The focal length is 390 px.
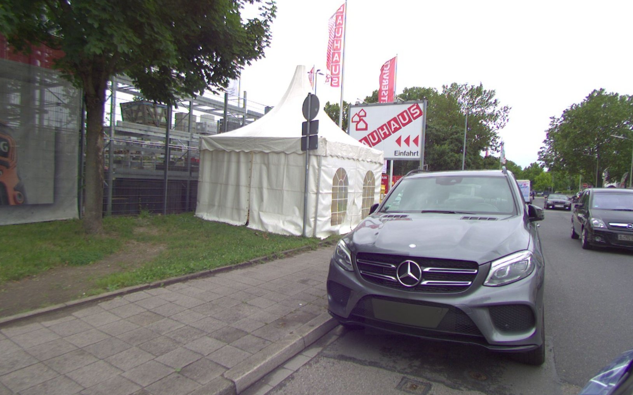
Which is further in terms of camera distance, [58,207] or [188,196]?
[188,196]

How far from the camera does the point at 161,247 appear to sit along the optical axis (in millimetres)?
6997

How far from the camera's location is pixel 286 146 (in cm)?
944

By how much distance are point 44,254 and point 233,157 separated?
18.1ft

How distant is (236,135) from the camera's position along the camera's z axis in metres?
10.3

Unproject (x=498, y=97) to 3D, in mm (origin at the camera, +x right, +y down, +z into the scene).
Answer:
(28929, -15387, 62978)

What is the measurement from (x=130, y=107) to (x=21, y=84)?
3.48m

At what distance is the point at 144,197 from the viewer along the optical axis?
35.6ft

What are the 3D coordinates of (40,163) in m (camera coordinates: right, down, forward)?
(-6.08, -0.73, 8.12)

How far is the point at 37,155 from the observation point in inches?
317

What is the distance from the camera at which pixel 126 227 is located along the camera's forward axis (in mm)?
8396

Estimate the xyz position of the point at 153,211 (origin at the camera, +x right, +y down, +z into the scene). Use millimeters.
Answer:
(-4968, 418, 11444)

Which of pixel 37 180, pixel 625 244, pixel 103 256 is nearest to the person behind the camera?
pixel 103 256

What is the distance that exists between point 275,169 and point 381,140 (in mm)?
12106

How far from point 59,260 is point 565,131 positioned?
92810mm

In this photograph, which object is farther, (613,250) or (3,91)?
(613,250)

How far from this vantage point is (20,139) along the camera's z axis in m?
7.72

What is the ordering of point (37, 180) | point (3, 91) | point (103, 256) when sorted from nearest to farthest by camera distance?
point (103, 256) < point (3, 91) < point (37, 180)

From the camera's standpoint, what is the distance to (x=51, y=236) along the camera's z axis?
6347mm

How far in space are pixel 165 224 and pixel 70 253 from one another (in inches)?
153

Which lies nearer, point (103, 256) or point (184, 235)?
point (103, 256)

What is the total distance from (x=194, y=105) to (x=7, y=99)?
663cm

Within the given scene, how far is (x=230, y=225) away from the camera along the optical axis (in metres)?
9.67
